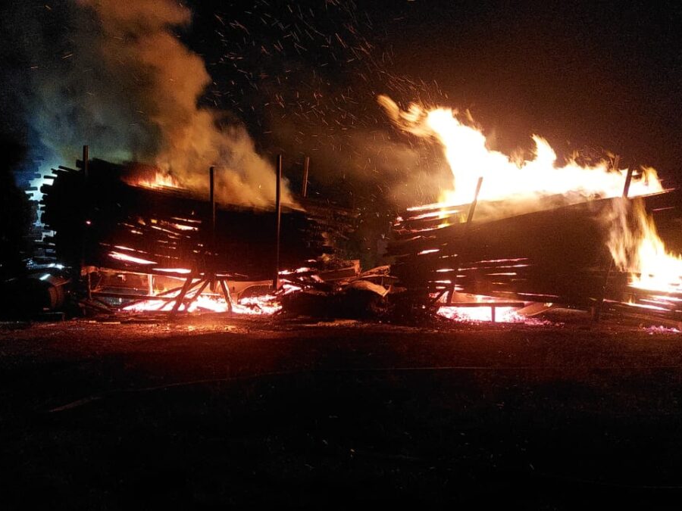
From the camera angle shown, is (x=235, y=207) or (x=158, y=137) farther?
(x=158, y=137)

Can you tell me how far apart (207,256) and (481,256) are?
23.2 feet

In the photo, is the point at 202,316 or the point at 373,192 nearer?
the point at 202,316

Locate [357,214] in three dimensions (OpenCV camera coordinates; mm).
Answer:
(481, -1234, 14761)

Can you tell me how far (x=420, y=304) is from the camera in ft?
41.2

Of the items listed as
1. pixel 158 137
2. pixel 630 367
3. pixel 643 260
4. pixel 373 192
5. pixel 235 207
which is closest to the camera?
pixel 630 367

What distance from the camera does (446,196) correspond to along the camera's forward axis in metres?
13.5

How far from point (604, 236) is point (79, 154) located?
1730 centimetres

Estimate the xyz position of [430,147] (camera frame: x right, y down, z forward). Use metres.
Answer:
(2.68, -3.25, 14.74)

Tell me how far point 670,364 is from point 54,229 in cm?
1393

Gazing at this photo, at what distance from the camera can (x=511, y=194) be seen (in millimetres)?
12544

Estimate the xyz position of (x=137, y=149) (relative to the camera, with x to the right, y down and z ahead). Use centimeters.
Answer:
(-709, -369, 1680)

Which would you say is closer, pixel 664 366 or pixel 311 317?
pixel 664 366

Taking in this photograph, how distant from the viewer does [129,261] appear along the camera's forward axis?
13.1 metres

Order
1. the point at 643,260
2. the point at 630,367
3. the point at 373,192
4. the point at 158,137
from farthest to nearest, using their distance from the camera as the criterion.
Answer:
the point at 373,192 → the point at 158,137 → the point at 643,260 → the point at 630,367

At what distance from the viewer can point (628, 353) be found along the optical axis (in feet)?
25.6

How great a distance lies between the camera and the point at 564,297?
37.5 ft

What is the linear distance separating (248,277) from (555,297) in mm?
7660

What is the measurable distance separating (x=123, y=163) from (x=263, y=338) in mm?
8544

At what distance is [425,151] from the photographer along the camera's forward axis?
17.2m

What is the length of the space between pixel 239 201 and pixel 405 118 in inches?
210

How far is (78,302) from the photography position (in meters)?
12.4

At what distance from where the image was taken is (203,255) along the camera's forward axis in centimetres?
1287
